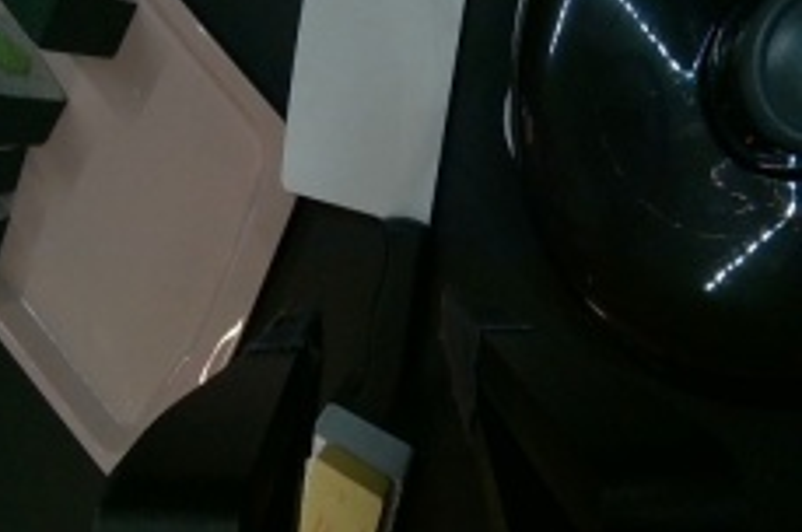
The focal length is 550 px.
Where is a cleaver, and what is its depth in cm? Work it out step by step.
Location: (386, 36)
Edge pixels: (291, 92), (443, 117)
Apparent size = √((443 - 291)² + (117 - 92)²) = 154 px
True size ≈ 5.5 cm
Distance = focal length × true size / apparent size = 550 × 5.5 / 154 = 19.6 cm
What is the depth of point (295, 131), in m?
0.20
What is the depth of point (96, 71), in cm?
22.7
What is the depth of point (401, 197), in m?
0.19
